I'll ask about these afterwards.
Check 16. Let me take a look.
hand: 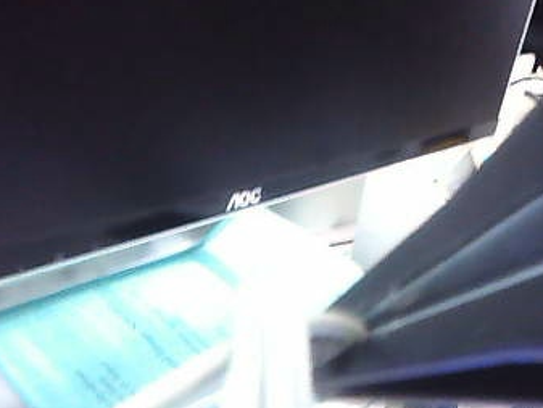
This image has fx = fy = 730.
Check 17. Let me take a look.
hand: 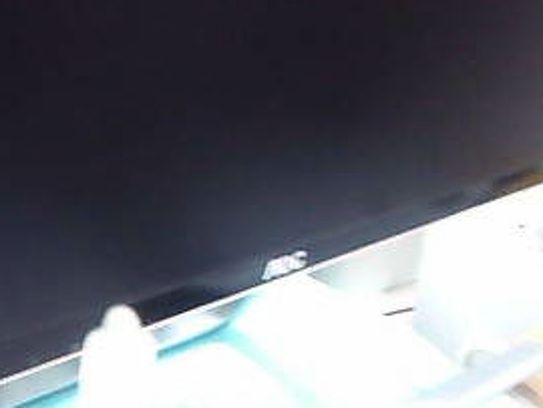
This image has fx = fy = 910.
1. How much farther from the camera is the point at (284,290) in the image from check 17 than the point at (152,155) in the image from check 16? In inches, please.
8.4 inches
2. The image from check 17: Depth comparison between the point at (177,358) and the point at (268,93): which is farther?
the point at (177,358)
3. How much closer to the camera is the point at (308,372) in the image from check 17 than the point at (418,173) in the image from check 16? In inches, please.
5.7 inches
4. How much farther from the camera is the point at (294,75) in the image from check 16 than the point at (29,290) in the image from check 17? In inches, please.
2.8 inches
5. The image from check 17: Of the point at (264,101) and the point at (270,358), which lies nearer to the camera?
the point at (264,101)
